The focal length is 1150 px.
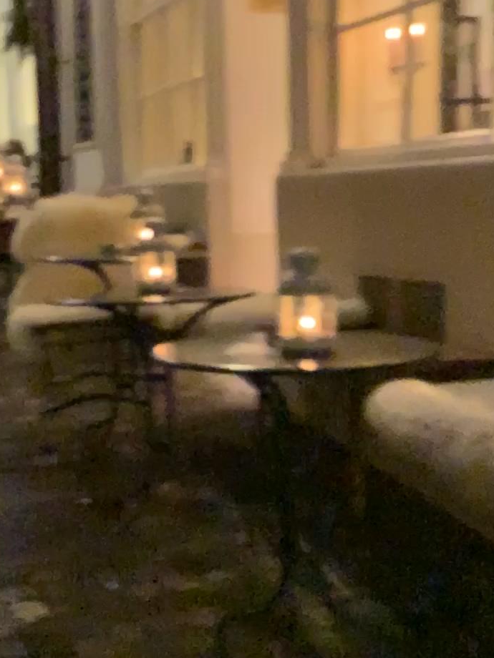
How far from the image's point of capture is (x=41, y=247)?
445cm

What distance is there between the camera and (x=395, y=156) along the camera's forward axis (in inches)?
140

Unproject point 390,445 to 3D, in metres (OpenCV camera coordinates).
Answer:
(0.33, 0.27, 2.71)

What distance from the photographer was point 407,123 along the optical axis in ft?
13.0

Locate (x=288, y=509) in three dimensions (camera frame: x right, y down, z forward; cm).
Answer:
(9, 38, 246)

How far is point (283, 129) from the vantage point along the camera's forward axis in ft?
14.6

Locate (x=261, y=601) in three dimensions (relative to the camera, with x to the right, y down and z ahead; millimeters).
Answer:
(36, 680, 2892)

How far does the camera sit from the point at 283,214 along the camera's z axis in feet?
14.0

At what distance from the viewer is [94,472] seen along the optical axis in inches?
151

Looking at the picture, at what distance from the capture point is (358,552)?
3.16 m

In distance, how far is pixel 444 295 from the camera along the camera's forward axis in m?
3.33

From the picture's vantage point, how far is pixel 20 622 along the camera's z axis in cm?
279
